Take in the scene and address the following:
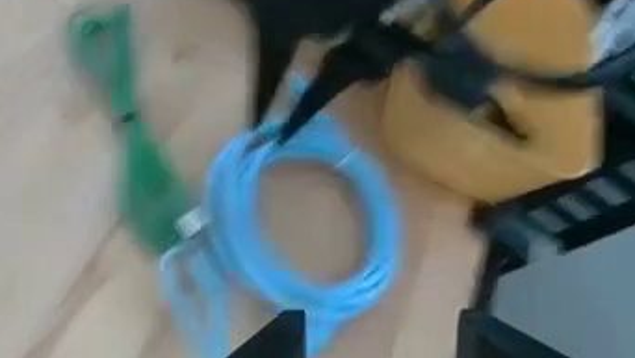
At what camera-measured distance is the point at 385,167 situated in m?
0.443

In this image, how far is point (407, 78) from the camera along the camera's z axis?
16.09 inches

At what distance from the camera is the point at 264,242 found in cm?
37.0

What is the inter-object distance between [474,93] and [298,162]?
0.513ft

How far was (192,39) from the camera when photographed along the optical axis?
1.366 ft

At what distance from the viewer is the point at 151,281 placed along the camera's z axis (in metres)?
0.331

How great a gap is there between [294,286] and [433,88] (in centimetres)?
13.7

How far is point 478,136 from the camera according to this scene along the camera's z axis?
39.3 centimetres

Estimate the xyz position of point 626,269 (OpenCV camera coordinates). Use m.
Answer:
(0.960, 0.283, 1.832)

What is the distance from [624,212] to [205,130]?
0.502 m

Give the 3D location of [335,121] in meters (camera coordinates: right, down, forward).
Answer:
(0.013, -0.041, 0.439)

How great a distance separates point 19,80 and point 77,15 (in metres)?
0.061

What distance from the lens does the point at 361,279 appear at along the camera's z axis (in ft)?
1.211

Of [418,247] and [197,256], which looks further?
[418,247]

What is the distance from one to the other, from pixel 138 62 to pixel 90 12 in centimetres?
4.4

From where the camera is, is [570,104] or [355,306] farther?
[570,104]

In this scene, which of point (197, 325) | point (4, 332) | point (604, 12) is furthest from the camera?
point (604, 12)

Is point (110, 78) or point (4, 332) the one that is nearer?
point (4, 332)

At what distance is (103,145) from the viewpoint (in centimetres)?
35.5

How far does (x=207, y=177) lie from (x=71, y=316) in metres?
0.115

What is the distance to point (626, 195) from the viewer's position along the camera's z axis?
0.646 m

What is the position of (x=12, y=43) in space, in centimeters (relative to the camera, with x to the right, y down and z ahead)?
(-17.9, -7.9, 35.9)

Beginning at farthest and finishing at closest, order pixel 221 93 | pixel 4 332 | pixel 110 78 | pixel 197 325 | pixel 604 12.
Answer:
pixel 604 12 > pixel 221 93 > pixel 110 78 > pixel 197 325 > pixel 4 332
